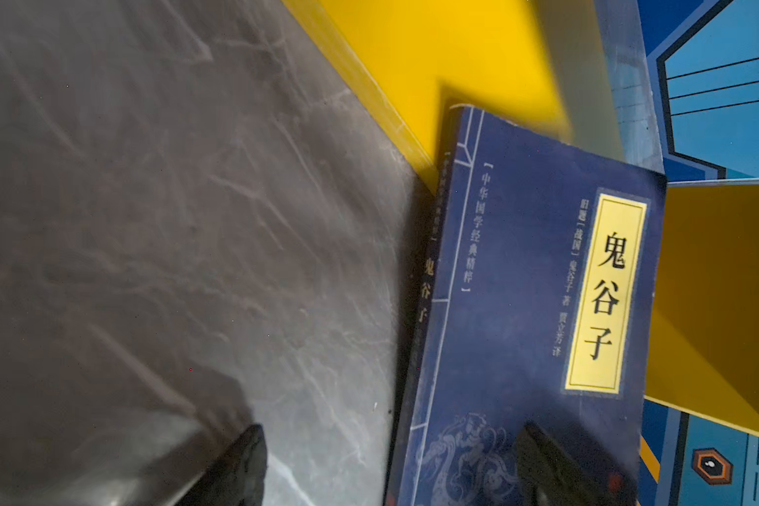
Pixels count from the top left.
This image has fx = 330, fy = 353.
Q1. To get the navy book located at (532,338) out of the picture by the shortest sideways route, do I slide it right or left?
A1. right

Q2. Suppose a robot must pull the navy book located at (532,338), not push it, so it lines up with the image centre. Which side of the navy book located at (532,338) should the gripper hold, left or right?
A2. left

